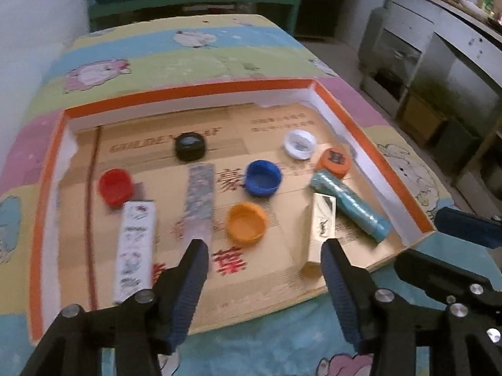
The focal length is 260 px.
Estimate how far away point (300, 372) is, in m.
0.13
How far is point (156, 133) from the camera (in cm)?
24.8
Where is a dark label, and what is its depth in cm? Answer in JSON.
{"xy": [334, 158], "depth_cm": 24.1}
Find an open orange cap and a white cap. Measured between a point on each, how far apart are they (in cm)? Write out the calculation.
Open orange cap: at (246, 222), depth ≈ 19.0 cm
White cap: at (300, 144), depth ≈ 25.3 cm
Gap across the image ≈ 8.0 cm
Depth gap = 25.3 − 19.0 = 6.3 cm
Distance = √(gap across the image² + depth gap²) = √(8.0² + 6.3²) = 10.2 cm
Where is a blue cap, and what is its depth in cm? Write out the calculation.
Pixel: (263, 177)
Edge pixels: (244, 174), (279, 184)
Apparent span = √((279 − 244)² + (184 − 174)²) = 36 px
Physical span ≈ 3.0 cm
Distance from the camera = focal length × physical span ÷ apparent span = 260 × 3.0 ÷ 36 = 21.7 cm
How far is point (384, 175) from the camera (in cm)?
23.1
